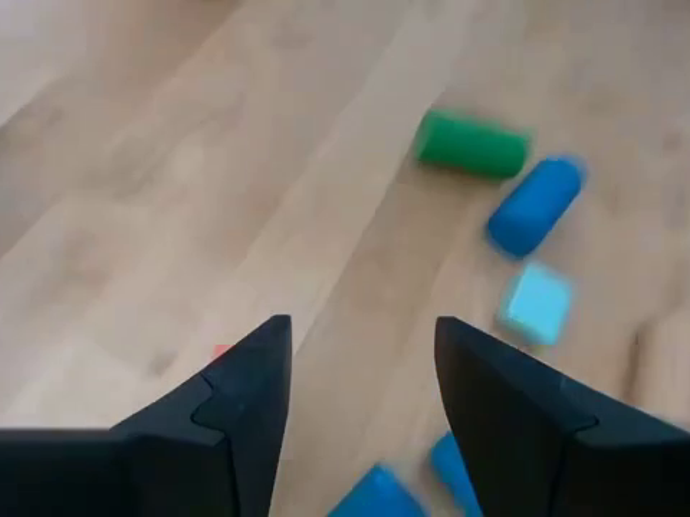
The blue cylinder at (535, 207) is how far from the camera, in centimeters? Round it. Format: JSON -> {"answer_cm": 25}
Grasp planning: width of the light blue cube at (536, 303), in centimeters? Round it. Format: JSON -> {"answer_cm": 3}
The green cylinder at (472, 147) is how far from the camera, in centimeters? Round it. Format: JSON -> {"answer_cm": 27}
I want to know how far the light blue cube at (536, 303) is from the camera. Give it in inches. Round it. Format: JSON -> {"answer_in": 10}
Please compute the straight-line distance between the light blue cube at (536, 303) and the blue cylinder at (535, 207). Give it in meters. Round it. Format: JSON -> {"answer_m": 0.05}
